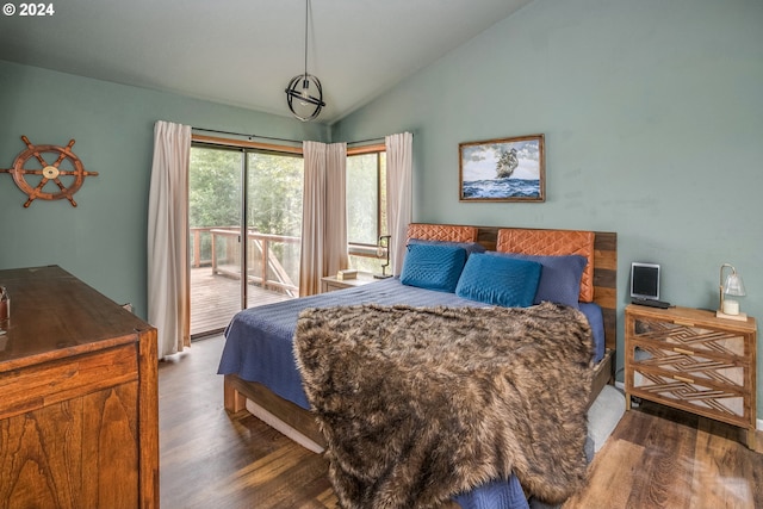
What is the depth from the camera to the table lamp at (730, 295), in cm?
247.7
